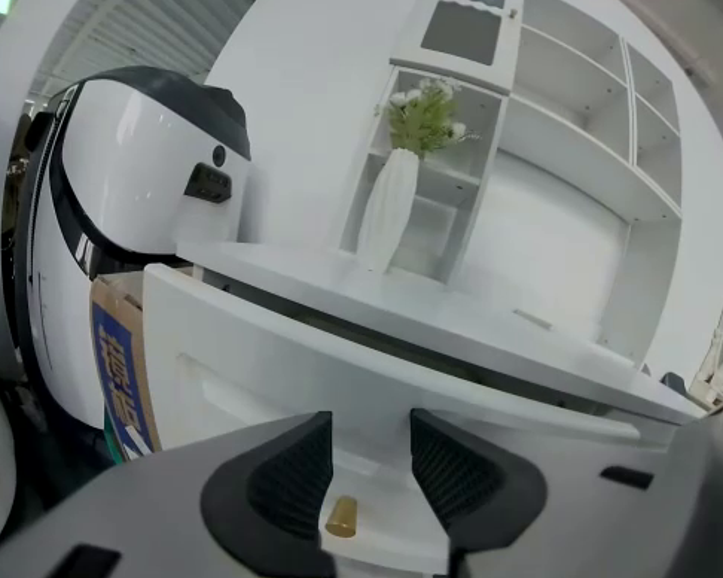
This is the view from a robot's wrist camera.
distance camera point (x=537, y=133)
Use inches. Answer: 17.7 inches.
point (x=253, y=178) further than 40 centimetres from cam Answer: Yes.
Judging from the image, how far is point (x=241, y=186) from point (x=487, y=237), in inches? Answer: 30.8 inches.
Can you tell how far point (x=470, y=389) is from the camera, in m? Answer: 0.098 metres.
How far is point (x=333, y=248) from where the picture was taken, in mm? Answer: 513 millimetres.
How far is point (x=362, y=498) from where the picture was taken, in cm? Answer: 10.7 centimetres.
